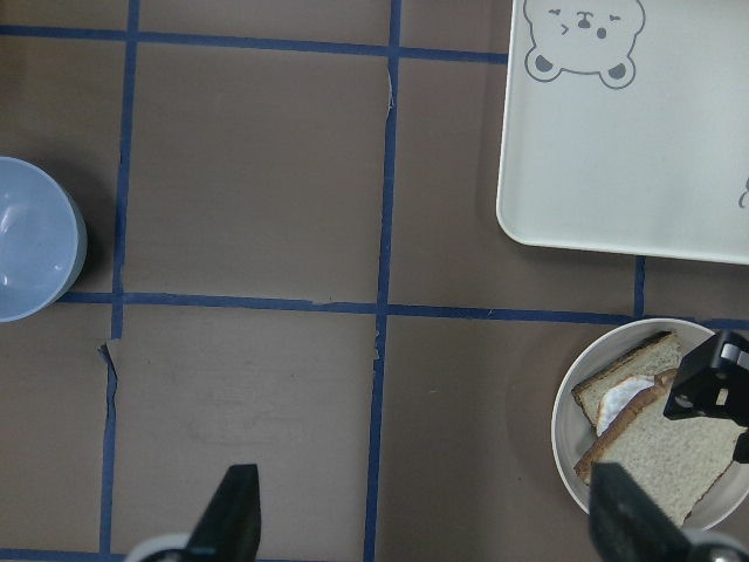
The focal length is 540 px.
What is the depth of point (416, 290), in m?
0.500
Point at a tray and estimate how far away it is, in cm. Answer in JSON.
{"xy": [625, 158], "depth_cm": 50.6}
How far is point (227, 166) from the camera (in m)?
0.495
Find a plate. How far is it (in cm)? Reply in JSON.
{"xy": [574, 433], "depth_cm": 50.1}
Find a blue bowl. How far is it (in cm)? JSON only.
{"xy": [42, 228], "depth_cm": 48.1}
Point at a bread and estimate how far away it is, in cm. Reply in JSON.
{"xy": [674, 459], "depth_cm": 46.5}
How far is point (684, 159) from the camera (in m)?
0.508
